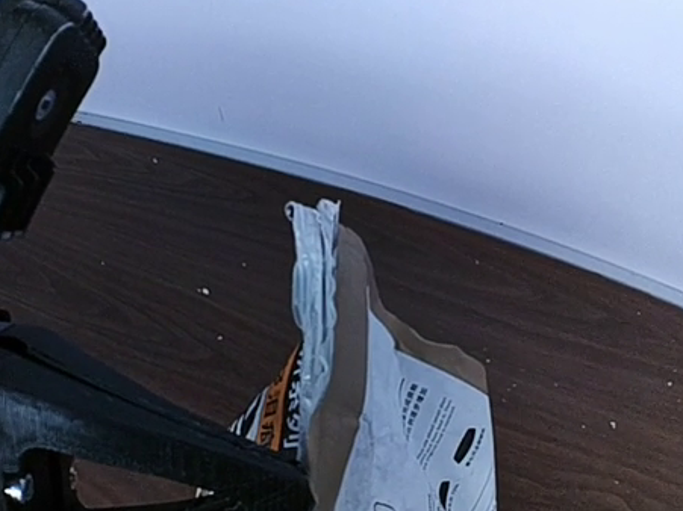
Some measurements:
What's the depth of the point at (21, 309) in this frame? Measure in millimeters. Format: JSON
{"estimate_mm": 474}
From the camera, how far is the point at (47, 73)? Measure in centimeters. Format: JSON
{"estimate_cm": 8.4}
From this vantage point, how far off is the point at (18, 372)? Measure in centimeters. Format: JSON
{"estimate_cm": 8.4}
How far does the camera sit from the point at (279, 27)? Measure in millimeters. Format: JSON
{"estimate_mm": 479}
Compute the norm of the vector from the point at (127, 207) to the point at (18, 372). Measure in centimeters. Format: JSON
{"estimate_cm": 51.4}
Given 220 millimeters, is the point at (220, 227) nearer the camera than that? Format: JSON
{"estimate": false}
